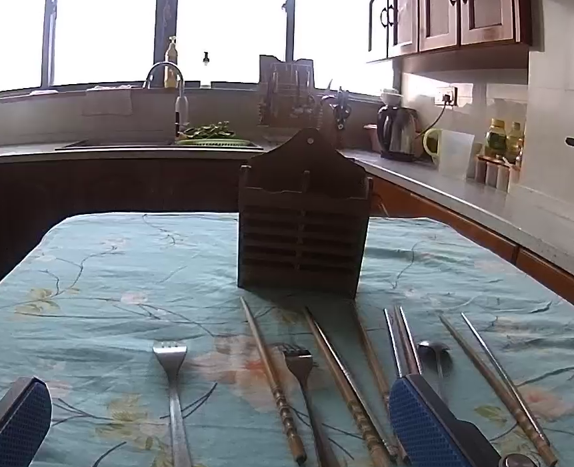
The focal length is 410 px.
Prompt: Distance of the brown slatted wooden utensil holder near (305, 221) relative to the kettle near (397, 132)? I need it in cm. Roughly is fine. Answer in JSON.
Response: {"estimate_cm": 147}

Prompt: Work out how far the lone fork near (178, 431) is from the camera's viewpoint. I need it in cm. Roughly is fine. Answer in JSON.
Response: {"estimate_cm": 24}

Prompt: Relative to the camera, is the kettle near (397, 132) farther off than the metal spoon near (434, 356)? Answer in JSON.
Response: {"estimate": true}

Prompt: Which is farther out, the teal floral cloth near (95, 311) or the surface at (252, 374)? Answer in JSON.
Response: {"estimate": "teal floral cloth near (95, 311)"}

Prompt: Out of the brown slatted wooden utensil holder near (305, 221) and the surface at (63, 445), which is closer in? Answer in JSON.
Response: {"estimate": "surface at (63, 445)"}

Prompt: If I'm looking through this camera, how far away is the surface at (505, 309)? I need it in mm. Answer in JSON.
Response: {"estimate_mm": 495}

